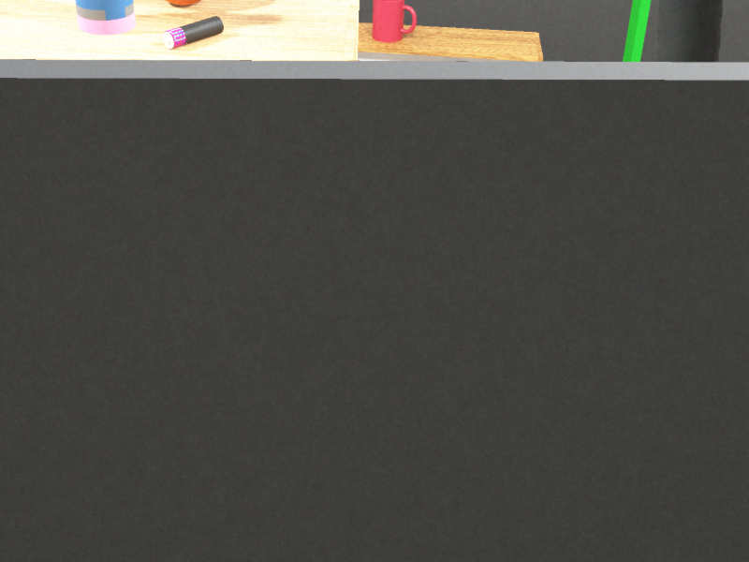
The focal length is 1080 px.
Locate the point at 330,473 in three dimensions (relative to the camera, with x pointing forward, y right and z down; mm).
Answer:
(548, -22, 98)

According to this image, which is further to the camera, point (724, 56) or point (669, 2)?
point (724, 56)

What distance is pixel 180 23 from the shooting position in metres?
1.124

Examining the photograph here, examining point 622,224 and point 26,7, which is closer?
point 622,224

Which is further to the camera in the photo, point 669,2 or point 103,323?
point 669,2

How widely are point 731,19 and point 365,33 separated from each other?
2144 millimetres

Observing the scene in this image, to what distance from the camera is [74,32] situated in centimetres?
109.2

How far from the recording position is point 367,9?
4.063 metres

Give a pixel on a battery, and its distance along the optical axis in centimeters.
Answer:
(193, 32), 106.7 centimeters

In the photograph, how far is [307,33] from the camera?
1114mm

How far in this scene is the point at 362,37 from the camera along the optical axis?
2.510 m

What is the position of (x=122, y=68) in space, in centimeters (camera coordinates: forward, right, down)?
(43.5, -10.2, -8.5)

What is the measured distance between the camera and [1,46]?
1.053m

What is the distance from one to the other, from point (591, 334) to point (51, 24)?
0.791 meters

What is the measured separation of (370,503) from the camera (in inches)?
22.12

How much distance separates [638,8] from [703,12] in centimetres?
266.5

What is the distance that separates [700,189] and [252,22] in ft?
2.459

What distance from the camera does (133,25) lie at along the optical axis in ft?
3.631
